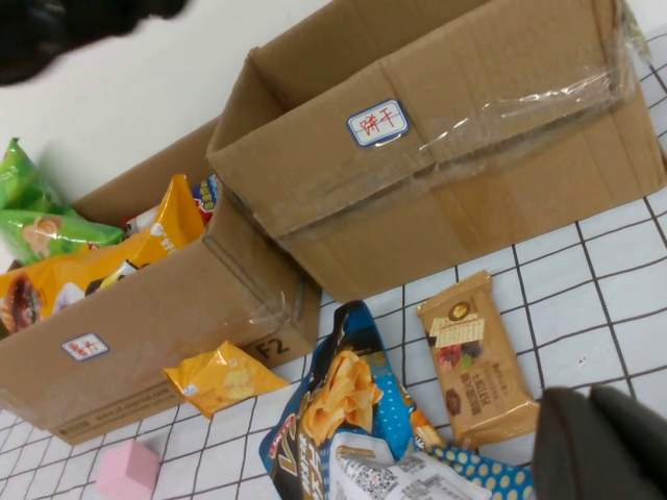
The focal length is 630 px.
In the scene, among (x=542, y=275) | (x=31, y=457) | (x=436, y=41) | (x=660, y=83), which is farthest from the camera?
(x=31, y=457)

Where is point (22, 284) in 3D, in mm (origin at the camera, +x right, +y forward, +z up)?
(-275, 568, -18)

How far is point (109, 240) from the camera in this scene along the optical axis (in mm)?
587

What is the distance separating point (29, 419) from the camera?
0.622 metres

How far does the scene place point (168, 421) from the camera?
60.0 centimetres

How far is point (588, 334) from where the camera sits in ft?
1.321

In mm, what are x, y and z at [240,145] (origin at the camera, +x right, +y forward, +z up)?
(-63, 440, 83)

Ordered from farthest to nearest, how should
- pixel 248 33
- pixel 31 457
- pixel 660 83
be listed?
1. pixel 31 457
2. pixel 248 33
3. pixel 660 83

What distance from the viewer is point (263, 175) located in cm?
45.4

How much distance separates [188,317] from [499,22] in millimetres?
316

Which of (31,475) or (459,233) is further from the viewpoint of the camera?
(31,475)

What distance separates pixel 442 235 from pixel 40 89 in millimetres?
453

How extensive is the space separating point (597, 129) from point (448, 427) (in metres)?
0.215

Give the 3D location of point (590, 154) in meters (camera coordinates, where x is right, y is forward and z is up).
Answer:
(0.173, 0.427, 0.074)

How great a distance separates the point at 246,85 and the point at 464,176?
232 millimetres

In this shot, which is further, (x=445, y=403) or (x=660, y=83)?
(x=660, y=83)

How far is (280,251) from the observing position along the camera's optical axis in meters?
0.549

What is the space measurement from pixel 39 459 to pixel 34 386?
0.134m

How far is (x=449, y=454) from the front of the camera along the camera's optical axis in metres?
0.365

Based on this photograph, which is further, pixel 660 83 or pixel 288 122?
pixel 660 83

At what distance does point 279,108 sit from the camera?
61.2cm

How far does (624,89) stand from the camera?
384 millimetres

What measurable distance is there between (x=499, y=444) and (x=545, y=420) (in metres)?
0.292
